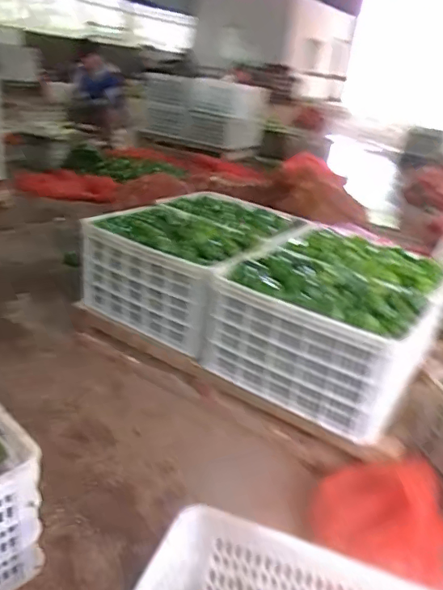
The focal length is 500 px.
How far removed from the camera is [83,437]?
4.112ft

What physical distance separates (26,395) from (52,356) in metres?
0.25

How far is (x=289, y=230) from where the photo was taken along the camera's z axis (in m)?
1.69

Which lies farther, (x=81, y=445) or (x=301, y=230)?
(x=301, y=230)

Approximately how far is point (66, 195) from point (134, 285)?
157.9 centimetres

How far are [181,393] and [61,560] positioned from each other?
0.57m

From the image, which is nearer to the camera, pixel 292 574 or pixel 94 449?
pixel 292 574

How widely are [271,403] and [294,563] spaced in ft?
1.80

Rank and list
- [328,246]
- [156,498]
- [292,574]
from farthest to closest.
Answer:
[328,246] > [156,498] > [292,574]

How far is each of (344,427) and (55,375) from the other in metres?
0.85

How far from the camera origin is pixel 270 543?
0.77 metres

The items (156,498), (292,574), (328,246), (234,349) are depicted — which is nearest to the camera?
(292,574)

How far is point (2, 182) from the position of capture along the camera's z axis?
2.39m

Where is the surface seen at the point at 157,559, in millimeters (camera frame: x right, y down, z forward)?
(-88, 365, 685)

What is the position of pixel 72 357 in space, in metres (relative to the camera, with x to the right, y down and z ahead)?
(-0.473, 0.200, 1.595)

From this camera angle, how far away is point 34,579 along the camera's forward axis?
938 millimetres

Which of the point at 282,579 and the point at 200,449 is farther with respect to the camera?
the point at 200,449

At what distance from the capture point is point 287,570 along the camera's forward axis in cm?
77.1

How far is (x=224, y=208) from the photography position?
1.83 meters

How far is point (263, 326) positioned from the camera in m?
1.24

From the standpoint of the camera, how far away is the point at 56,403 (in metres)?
1.36

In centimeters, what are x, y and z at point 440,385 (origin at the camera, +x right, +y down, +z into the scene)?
(53.5, 22.1, 122.5)

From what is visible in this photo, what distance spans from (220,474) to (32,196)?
196.7cm
